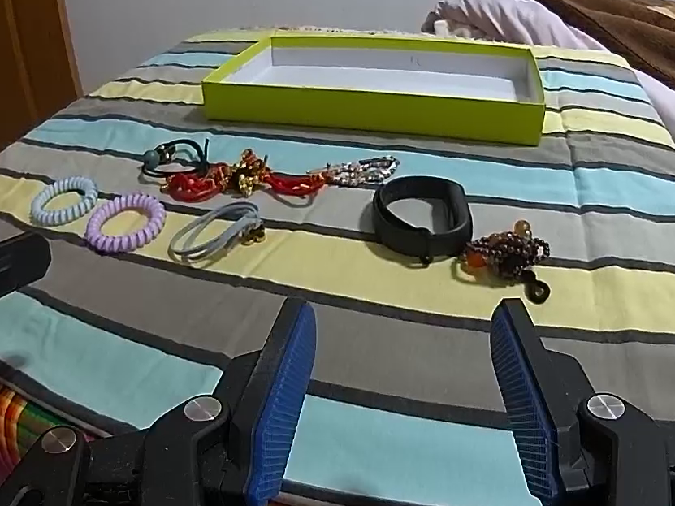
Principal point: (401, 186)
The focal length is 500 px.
in camera coordinates (x right, y up, z backward), what is the position of the black wristband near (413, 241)? use centimeters. (0.7, -2.8, -25.4)
